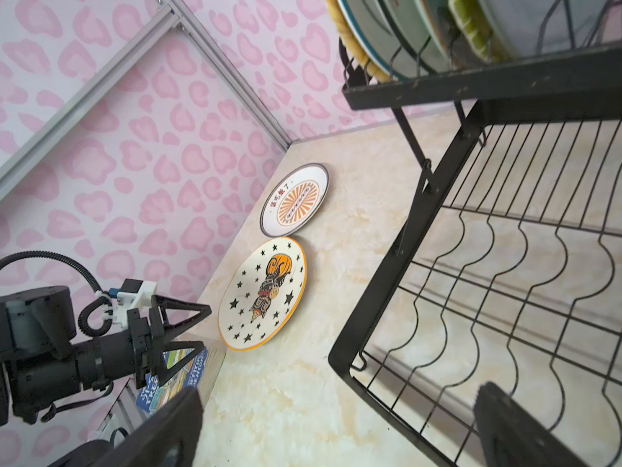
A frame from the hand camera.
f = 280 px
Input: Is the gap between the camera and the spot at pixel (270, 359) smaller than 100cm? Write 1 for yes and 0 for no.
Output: 1
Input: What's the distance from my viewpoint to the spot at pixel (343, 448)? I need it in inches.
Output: approx. 12.7in
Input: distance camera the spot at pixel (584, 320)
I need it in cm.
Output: approx. 23.9cm
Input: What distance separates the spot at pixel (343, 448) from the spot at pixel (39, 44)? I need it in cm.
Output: approx. 82.4cm
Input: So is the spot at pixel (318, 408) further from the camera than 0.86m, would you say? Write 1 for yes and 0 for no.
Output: 0
